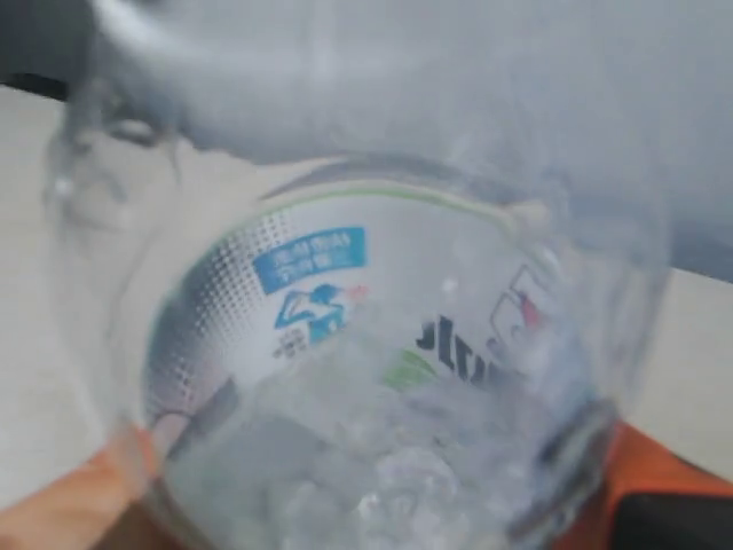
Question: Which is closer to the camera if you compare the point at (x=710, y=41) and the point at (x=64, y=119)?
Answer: The point at (x=710, y=41), it seems.

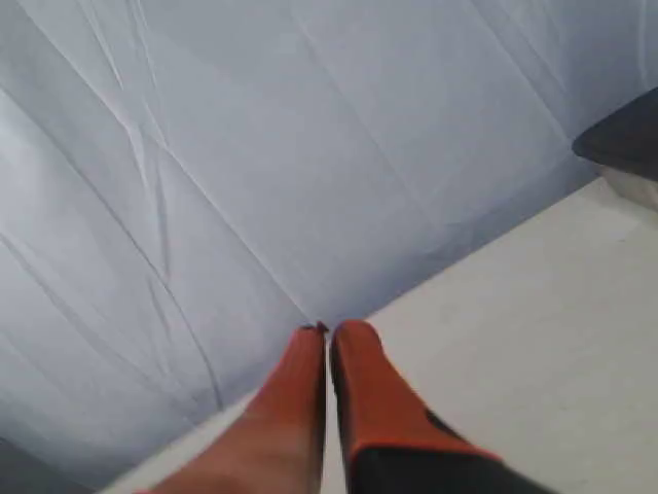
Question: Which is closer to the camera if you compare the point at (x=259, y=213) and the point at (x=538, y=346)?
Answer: The point at (x=538, y=346), it seems.

